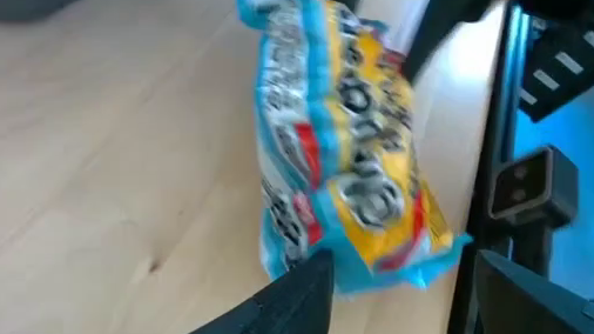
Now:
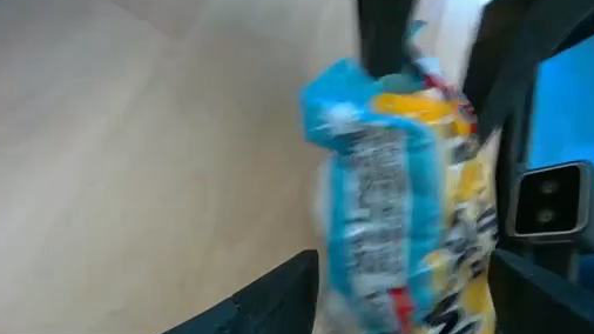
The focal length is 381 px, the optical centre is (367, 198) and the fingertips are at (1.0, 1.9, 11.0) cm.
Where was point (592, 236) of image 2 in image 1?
[558, 205]
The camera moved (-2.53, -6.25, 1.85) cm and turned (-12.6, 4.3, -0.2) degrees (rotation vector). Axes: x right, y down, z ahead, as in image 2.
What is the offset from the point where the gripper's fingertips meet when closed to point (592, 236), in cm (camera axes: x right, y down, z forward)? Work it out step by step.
In image 1: (558, 205)
Lens distortion: small
Corrected for the turn = (558, 205) rotated by (12.6, -4.3, 0.2) degrees = (527, 122)
Disparity in y = 122 - 236 = -114 px
Pixels from centre = 122 - 198 = -76 px
Depth = (focal length * move down - pixels from centre * move ahead) / disparity = (381 * (-6.25) - (-76) * 1.85) / (-114) = (-2381.25 - (-140.6)) / (-114) = -2240.65 / (-114) = 19.7 cm
Right of the camera = (x - centre x) * depth / focal length = (592 - 367) * 19.7 / 381 = 11.6 cm
Down from the camera = (y - centre y) * depth / focal length = (236 - 198) * 19.7 / 381 = 2.0 cm
From the fingertips = (right, down, depth) - fingertips = (11.6, 2.0, 19.7) - (1.0, 1.9, 11.0) = (10.6, 0.1, 8.7) cm
Between the fingers? no
